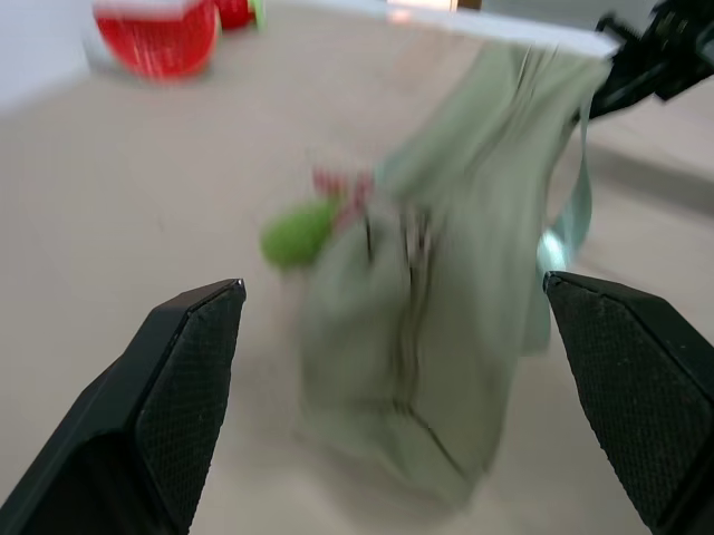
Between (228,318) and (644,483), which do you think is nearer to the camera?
(644,483)

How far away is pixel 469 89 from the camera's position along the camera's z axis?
24.1cm

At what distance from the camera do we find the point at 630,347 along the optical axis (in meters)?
0.07

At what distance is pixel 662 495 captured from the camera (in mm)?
64

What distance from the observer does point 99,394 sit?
0.06 metres

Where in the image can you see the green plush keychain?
(299,233)

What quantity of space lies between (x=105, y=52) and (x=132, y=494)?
0.66 m

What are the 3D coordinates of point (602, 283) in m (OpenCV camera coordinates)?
(0.049, 0.003, 0.087)

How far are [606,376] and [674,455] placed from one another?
19 millimetres

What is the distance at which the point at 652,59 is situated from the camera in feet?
0.92

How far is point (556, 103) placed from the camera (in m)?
0.23

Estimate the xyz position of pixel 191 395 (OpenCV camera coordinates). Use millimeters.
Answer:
(-27, 21, 72)

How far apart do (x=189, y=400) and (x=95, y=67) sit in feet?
2.22

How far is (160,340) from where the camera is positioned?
69 mm

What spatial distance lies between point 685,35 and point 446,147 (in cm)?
18.7

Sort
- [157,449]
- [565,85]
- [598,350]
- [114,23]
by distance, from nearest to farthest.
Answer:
[157,449] → [598,350] → [565,85] → [114,23]

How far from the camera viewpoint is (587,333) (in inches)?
3.42

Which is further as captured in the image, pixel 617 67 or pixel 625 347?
pixel 617 67
